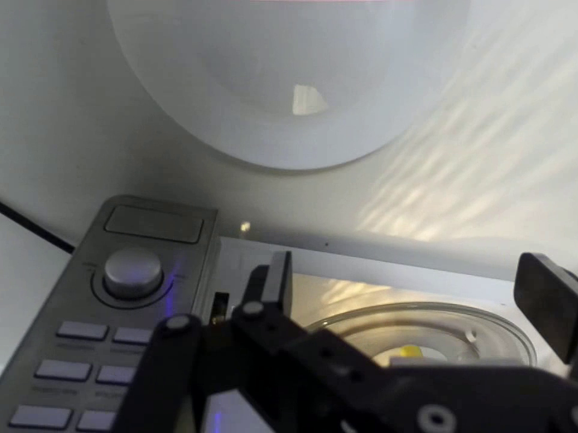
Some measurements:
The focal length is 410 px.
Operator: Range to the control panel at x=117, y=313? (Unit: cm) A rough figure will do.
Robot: approx. 24 cm
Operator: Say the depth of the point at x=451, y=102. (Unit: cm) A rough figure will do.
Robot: approx. 27 cm
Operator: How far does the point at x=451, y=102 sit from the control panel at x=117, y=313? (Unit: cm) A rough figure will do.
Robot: approx. 24 cm
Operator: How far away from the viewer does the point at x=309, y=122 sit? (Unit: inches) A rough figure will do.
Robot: approx. 11 in
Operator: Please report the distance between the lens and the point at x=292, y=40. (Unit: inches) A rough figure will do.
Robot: approx. 10 in
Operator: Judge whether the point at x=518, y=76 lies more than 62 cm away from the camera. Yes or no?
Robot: no
